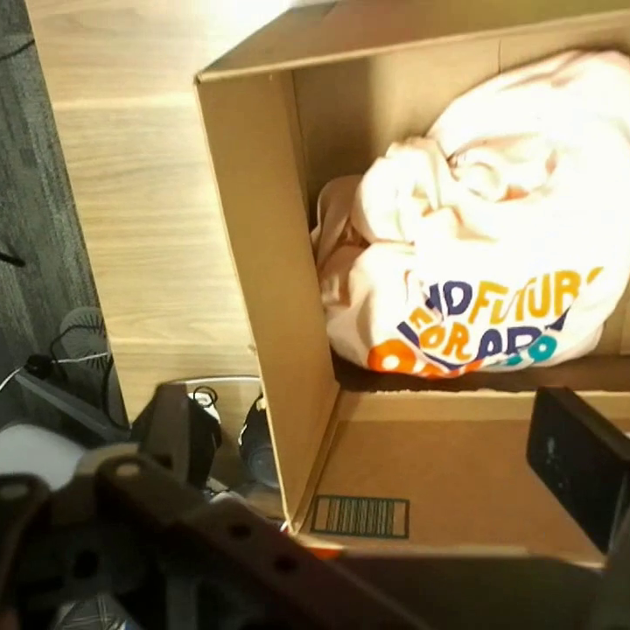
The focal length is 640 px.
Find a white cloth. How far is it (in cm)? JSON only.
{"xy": [517, 219], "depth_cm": 52.4}
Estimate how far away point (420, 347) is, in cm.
60.9
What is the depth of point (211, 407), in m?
0.810
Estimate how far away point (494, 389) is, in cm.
60.7
